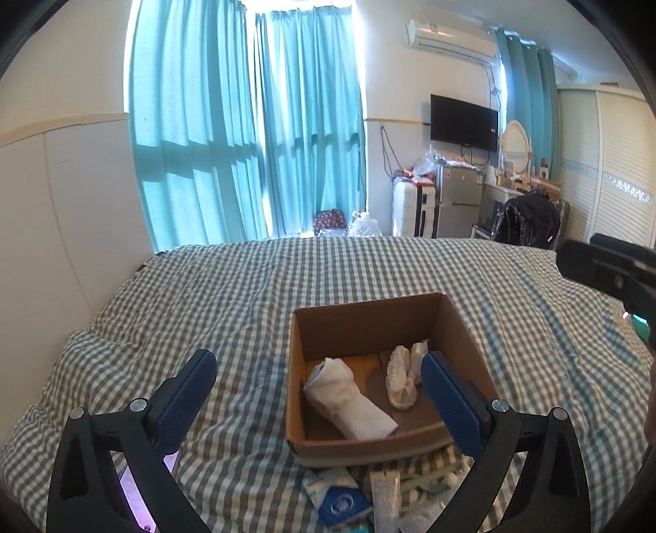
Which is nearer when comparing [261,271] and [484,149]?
[261,271]

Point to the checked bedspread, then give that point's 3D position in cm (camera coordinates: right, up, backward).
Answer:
(246,279), at (-17.1, 0.4, -58.5)

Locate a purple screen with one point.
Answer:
[135,499]

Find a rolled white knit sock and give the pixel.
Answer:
(349, 400)

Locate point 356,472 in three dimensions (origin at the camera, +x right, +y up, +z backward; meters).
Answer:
(0.046, -0.233, -0.240)

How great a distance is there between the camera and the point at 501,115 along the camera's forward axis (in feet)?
5.044

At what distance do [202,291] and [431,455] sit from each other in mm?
550

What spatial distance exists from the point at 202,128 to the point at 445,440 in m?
1.478

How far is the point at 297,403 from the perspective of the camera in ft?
0.843

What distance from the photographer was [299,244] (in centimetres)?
68.3

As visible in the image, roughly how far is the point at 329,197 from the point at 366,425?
7.666ft

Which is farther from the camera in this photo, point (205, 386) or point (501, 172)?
point (501, 172)

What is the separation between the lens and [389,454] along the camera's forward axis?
211 mm

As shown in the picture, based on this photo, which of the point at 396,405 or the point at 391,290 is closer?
the point at 396,405

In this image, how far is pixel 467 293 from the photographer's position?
1.559 ft

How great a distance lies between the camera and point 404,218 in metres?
1.850

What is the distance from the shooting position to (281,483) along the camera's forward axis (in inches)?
8.71

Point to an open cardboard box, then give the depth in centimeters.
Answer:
(365,324), 35.6 centimeters

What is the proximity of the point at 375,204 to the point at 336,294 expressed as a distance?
6.323 ft

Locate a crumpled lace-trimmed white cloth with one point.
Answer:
[404,375]

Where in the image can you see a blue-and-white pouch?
(340, 498)

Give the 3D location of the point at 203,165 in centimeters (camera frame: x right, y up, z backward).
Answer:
(-59.1, 59.7, -111.0)

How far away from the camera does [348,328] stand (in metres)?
0.357
